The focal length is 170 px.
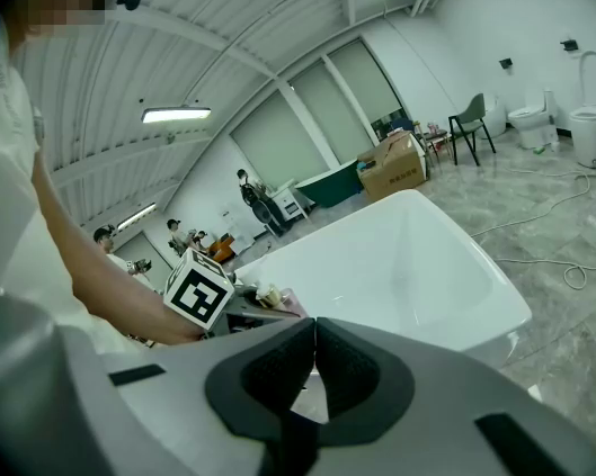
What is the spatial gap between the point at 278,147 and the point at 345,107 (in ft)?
5.261

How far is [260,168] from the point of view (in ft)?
12.564

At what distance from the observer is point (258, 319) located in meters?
0.226

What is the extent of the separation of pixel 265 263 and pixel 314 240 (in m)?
0.399

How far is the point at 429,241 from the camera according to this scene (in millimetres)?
509

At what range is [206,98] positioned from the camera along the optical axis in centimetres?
229.6

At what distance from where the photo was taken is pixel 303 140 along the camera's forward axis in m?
3.244

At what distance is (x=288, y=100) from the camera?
2818 mm

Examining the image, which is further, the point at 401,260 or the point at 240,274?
the point at 240,274

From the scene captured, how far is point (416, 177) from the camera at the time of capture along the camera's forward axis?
166.6 centimetres

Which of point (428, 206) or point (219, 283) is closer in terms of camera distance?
point (219, 283)

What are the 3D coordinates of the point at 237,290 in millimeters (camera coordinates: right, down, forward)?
(-103, 88, 275)

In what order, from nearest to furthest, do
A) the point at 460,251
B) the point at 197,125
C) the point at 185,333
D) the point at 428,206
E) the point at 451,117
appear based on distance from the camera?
1. the point at 185,333
2. the point at 460,251
3. the point at 428,206
4. the point at 451,117
5. the point at 197,125

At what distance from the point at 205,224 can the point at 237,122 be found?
306.7cm

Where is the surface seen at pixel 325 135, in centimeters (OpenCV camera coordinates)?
(50.7, -208.5, 311.3)

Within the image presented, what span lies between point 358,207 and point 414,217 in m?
1.768

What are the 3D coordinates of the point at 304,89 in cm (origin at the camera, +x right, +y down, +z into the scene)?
(5.3, -291.5, 271.8)

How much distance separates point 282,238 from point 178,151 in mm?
3113

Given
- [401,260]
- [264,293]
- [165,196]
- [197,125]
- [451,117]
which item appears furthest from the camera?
[165,196]

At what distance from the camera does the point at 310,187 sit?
2.952m

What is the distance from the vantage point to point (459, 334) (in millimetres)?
193

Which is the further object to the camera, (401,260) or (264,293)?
(401,260)

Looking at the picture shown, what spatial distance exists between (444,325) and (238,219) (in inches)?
186.97
